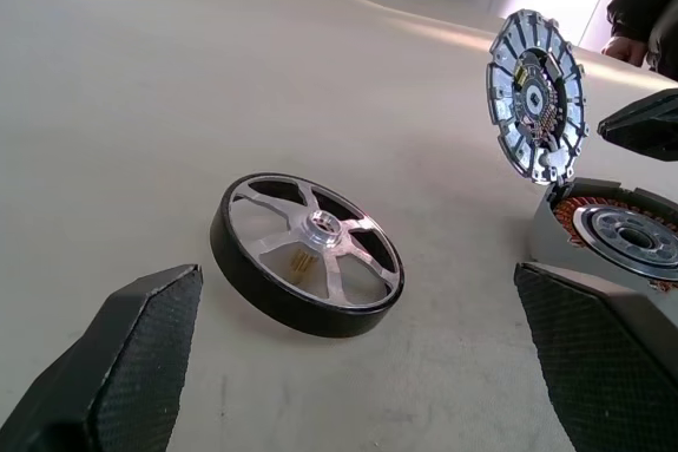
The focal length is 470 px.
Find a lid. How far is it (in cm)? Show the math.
Position in the image: (534, 74)
Opposite edges: (529, 10), (543, 184)
Apparent size = sqrt((543 - 529)**2 + (184 - 10)**2) = 175 px
True size ~ 8.9 cm
Depth = focal length * true size / apparent size = 470 * 8.9 / 175 = 23.9 cm
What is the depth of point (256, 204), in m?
0.20
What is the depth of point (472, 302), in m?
0.21
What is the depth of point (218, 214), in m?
0.18
